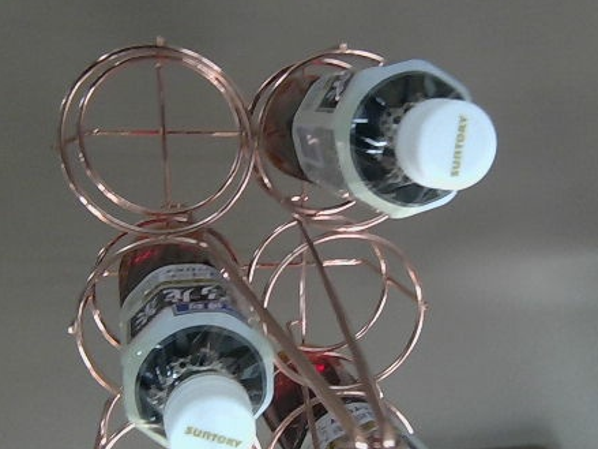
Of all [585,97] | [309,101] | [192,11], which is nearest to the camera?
[309,101]

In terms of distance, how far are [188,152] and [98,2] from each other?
13.3 cm

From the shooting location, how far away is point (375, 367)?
1.870ft

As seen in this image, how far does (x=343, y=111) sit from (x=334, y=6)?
266 millimetres

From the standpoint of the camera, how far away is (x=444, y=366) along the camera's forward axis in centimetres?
57.6

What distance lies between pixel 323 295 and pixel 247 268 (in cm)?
7.2

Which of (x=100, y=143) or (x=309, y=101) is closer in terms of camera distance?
(x=309, y=101)

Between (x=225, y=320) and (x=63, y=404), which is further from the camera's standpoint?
(x=63, y=404)

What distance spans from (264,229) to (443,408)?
237 mm

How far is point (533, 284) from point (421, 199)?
0.332m

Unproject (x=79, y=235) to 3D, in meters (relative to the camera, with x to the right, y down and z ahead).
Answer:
(-0.181, 0.009, 0.533)

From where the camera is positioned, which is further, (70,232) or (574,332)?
(574,332)

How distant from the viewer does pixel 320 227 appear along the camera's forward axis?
537 mm

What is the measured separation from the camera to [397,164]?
27.7cm

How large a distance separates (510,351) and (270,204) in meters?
0.262

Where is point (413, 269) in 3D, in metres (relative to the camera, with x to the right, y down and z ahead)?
(0.101, 0.040, 0.556)

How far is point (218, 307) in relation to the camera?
1.013 feet

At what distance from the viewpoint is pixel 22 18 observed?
511 mm

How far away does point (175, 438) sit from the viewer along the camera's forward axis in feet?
0.842

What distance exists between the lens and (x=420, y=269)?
0.564 metres

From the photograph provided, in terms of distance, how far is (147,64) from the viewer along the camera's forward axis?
52.3cm

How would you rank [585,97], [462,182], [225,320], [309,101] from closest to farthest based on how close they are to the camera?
[462,182], [225,320], [309,101], [585,97]

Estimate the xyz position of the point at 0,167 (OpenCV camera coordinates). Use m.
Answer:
(-0.239, -0.045, 0.521)
